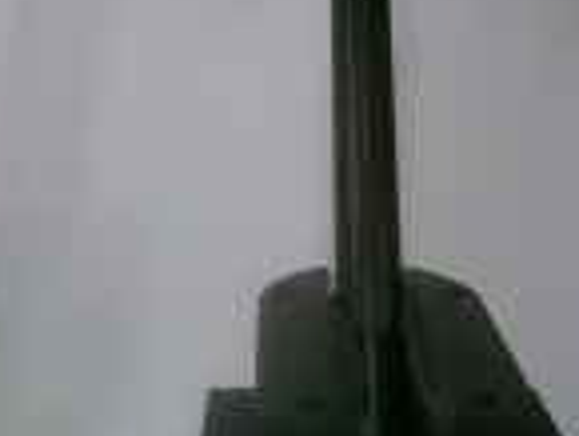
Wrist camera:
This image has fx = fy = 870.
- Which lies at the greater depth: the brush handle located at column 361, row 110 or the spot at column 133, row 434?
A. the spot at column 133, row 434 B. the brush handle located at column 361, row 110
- A
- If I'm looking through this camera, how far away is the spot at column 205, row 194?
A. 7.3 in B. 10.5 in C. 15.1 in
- A
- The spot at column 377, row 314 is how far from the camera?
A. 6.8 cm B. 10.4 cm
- B
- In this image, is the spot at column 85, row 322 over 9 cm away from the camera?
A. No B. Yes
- B
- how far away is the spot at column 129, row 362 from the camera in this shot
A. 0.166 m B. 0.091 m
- A
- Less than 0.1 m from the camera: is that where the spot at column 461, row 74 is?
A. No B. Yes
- A
